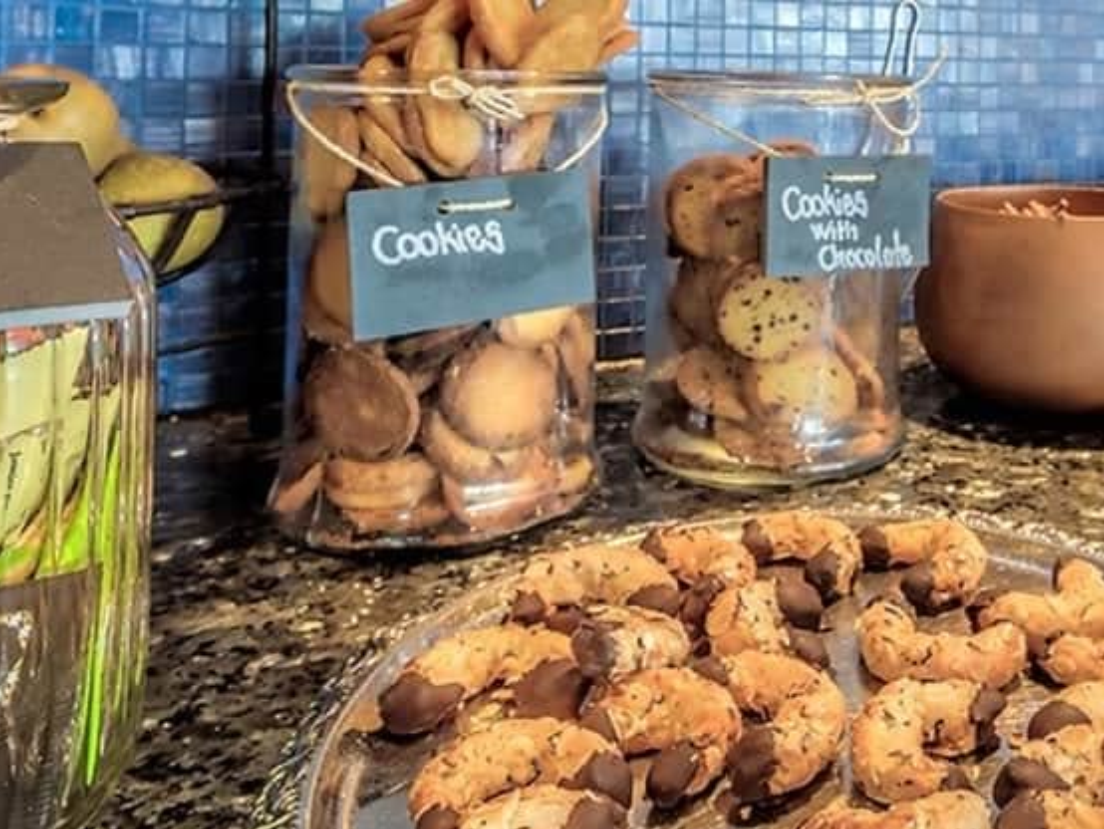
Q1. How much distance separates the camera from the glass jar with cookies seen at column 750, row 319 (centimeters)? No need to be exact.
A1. The z-distance from the camera to the glass jar with cookies seen at column 750, row 319 is 116 cm.

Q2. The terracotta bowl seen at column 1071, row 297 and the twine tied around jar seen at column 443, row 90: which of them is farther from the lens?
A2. Between the terracotta bowl seen at column 1071, row 297 and the twine tied around jar seen at column 443, row 90, the more distant from the lens is the terracotta bowl.

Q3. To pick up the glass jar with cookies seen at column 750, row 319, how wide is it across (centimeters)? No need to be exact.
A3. The width across the glass jar with cookies seen at column 750, row 319 works out to 16 cm.

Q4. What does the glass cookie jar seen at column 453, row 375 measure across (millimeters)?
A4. The true width of the glass cookie jar seen at column 453, row 375 is 163 mm.

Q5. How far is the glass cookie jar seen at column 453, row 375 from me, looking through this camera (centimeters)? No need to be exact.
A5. In this image, the depth of the glass cookie jar seen at column 453, row 375 is roughly 104 cm.

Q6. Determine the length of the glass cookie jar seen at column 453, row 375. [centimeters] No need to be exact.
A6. At full length, the glass cookie jar seen at column 453, row 375 measures close to 25 cm.

